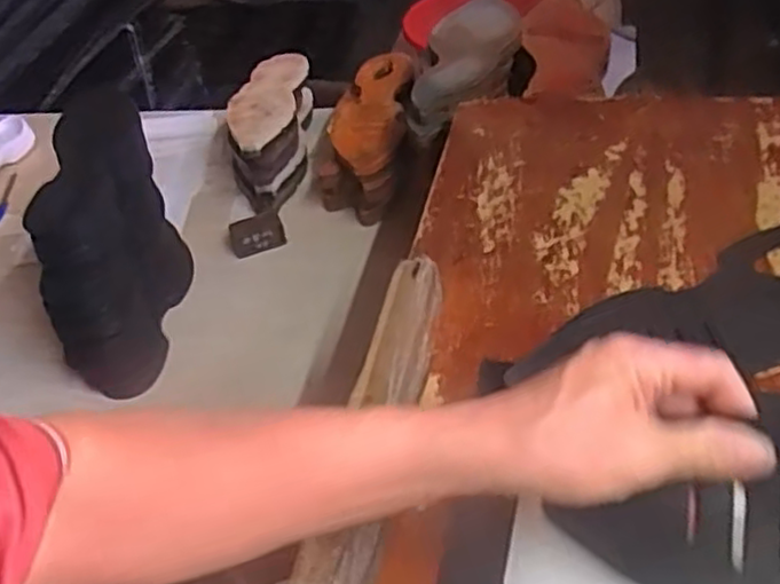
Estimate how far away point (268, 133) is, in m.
1.072
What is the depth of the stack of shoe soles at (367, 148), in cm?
110.1
